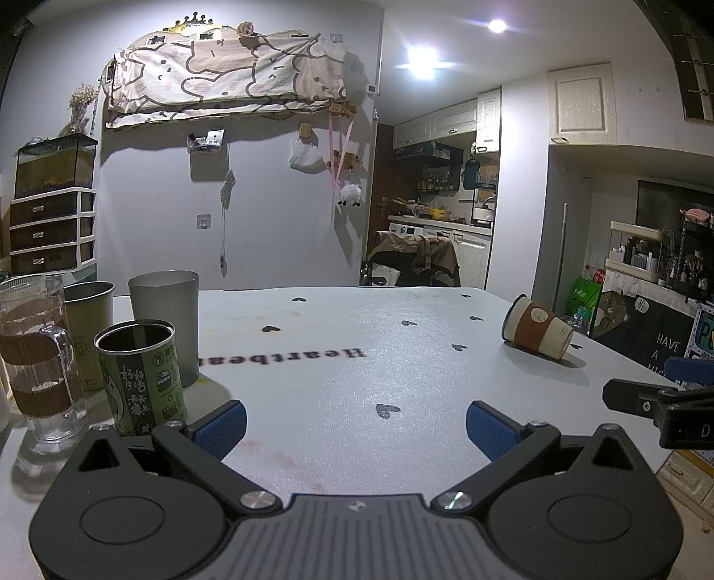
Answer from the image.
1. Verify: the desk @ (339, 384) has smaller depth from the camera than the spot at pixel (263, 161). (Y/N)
Y
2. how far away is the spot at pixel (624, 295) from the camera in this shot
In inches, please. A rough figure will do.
50 inches
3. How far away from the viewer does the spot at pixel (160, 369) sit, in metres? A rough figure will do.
0.23 metres
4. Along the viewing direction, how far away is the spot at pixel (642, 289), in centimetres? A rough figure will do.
116 centimetres
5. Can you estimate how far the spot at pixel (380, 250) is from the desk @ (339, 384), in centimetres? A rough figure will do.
112 centimetres
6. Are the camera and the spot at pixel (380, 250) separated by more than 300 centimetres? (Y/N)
N
